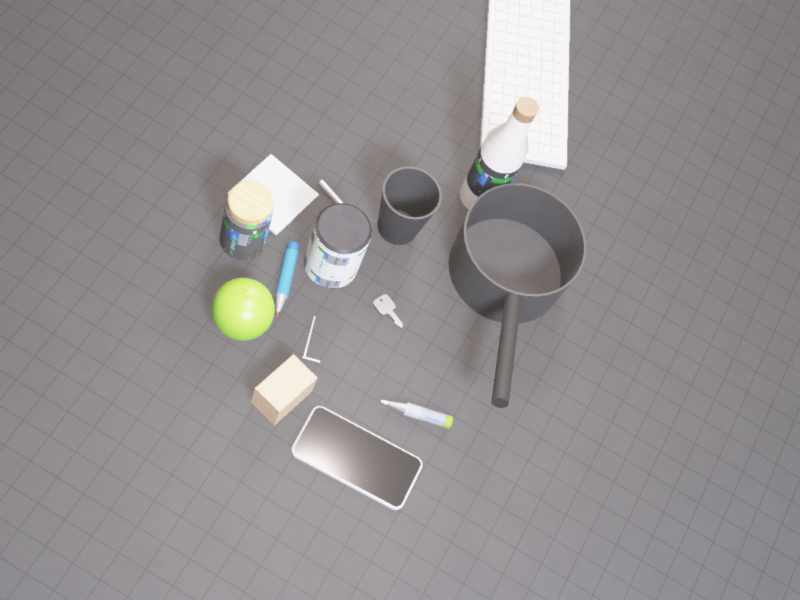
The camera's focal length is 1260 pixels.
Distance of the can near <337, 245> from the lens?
5.3 feet
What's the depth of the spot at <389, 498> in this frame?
5.2 feet
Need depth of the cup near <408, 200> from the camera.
5.7 feet
